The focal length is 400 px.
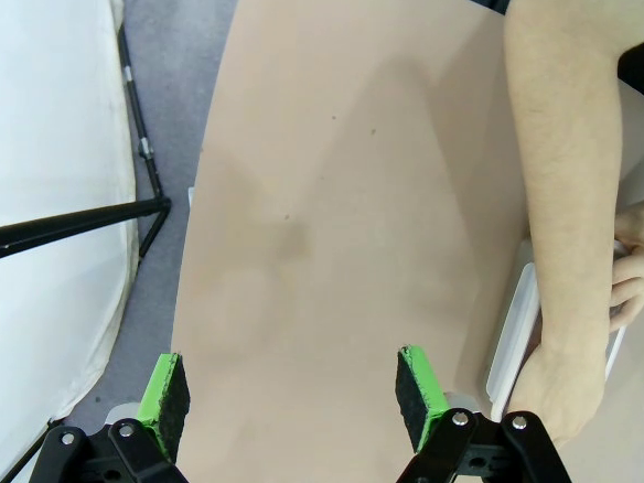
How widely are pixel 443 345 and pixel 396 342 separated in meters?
0.046

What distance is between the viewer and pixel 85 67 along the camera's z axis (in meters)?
0.873

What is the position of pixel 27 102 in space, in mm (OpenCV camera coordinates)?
(-607, -294, 632)

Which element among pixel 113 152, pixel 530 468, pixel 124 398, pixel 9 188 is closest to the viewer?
pixel 530 468

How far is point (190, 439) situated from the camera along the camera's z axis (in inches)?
13.37

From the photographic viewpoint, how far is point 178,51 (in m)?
1.059

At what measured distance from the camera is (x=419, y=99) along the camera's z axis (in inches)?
12.02

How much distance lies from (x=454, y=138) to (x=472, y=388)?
237 millimetres

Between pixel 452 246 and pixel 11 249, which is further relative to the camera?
pixel 11 249

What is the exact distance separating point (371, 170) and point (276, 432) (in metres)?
0.252

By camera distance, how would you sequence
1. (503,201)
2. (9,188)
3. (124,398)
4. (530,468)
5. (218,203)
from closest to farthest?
(530,468) → (218,203) → (503,201) → (9,188) → (124,398)

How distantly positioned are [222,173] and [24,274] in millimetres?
673

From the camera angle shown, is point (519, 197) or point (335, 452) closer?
point (519, 197)

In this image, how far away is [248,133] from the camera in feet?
0.980

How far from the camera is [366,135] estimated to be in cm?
30.7

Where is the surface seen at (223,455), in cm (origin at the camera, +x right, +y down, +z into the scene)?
(-9.6, 21.0, 34.6)

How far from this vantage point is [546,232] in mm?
240

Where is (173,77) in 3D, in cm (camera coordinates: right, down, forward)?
(-44.0, -49.2, 107.3)

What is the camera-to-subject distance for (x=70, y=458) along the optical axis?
75 millimetres

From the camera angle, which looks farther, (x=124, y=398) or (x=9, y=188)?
(x=124, y=398)

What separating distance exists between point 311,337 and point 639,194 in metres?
0.383

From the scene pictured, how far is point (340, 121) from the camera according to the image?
303mm

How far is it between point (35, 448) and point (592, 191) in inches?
62.29
